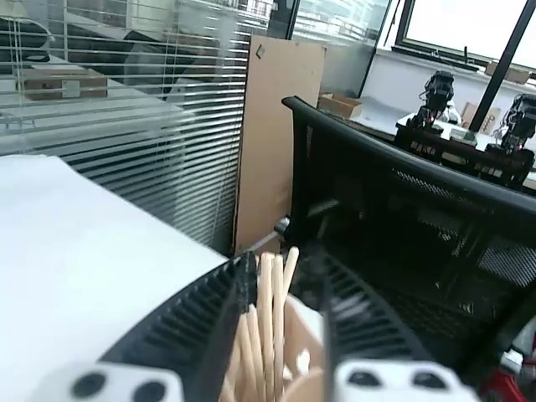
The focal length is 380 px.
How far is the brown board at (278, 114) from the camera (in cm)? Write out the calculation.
True size ~ 66.3 cm
Edge pixels: (262, 237), (288, 41)
Size in pixels = sqrt((288 - 262)**2 + (237 - 41)**2) = 198 px
Depth = focal length * true size / size in pixels = 380 * 66.3 / 198 = 127.2 cm
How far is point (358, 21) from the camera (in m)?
1.699
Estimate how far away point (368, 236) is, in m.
0.667
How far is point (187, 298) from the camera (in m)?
0.104
